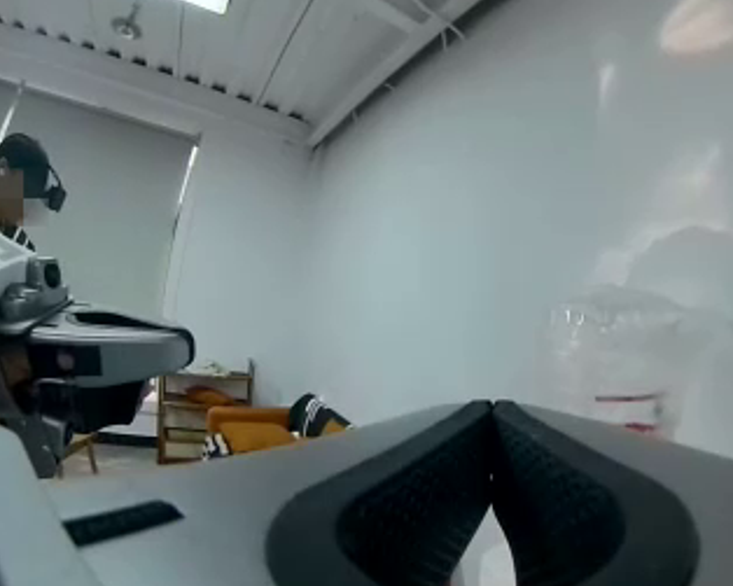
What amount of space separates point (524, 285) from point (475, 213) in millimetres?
383

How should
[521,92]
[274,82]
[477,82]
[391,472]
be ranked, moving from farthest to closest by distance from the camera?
1. [274,82]
2. [477,82]
3. [521,92]
4. [391,472]

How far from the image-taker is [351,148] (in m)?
2.611

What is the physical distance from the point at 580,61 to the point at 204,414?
3.003 m

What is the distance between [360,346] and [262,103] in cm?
240.0

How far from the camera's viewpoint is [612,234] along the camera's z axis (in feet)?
2.371

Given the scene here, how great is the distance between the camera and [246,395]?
9.426 feet

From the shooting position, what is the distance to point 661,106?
1.943ft

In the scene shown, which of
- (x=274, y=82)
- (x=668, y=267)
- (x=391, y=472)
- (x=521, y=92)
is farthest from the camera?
(x=274, y=82)

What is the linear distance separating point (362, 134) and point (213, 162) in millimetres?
1403

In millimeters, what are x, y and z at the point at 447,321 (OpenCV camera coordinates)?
(292, 109, 1308)

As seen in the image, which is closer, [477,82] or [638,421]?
[638,421]

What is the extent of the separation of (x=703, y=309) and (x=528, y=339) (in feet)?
1.645

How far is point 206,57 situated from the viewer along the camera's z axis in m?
2.452

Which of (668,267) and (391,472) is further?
(668,267)

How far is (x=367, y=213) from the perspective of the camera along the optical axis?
2120 mm

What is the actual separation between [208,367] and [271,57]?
7.646ft

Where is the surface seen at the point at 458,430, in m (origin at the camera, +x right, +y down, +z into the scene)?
(0.020, 0.034, 0.083)

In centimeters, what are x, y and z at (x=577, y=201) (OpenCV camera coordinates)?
(57.1, -24.7, 83.0)

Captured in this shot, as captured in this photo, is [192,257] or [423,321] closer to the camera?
[423,321]

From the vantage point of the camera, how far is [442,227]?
4.642 feet

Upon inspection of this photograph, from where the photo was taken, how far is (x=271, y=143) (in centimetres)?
319.9

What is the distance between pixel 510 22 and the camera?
3.856 ft
